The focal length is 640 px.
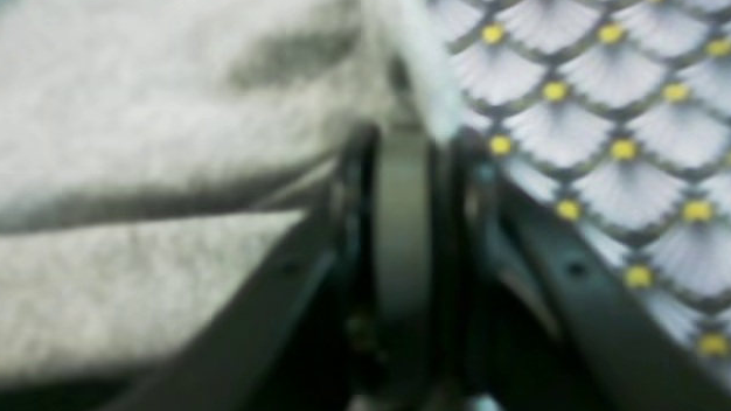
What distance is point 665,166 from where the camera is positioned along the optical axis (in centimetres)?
19.3

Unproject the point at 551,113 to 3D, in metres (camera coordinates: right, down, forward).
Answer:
(0.060, -0.029, 0.199)

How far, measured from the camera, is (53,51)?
0.588ft

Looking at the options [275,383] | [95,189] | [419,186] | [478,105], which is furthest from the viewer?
[478,105]

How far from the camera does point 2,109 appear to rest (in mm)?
172

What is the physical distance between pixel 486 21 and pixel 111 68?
0.113m

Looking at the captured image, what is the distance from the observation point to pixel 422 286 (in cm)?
9.6

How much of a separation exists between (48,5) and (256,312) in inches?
5.75

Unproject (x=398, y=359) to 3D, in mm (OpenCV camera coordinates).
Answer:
(5, 24, 99)

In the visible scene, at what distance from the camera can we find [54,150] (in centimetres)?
16.2

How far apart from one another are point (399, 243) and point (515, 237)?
0.018m

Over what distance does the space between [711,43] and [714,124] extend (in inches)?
1.19

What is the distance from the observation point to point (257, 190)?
15.3 centimetres

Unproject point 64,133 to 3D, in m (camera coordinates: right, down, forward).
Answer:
(-0.072, -0.017, 0.165)

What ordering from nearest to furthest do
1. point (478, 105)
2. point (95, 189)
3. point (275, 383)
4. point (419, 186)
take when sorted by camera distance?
point (275, 383), point (419, 186), point (95, 189), point (478, 105)

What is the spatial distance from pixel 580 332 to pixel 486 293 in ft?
0.072

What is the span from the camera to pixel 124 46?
17.7 centimetres

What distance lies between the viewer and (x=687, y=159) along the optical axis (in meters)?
0.194

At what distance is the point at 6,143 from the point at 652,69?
18.7 cm

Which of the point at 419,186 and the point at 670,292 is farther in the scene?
the point at 670,292

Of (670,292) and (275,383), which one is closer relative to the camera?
(275,383)

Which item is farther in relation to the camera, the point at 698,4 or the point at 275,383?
the point at 698,4

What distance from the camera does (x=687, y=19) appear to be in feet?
0.686
